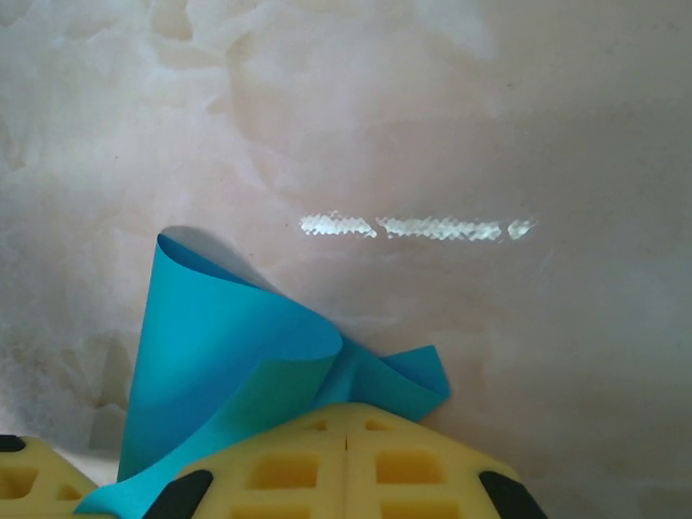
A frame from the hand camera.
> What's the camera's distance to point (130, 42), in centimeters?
10.9 cm.
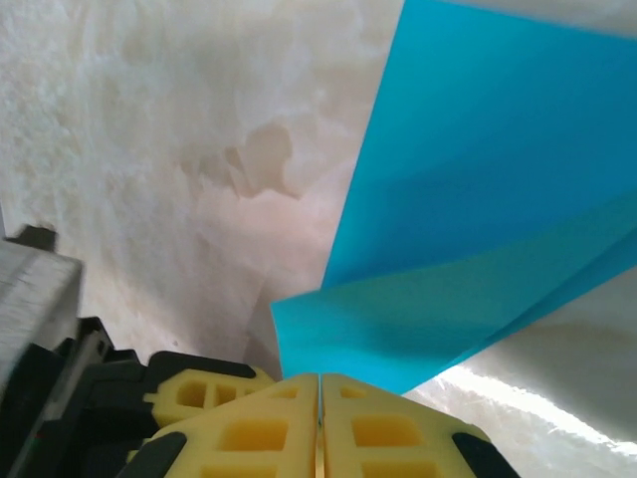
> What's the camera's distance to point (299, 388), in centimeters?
8.1 cm.
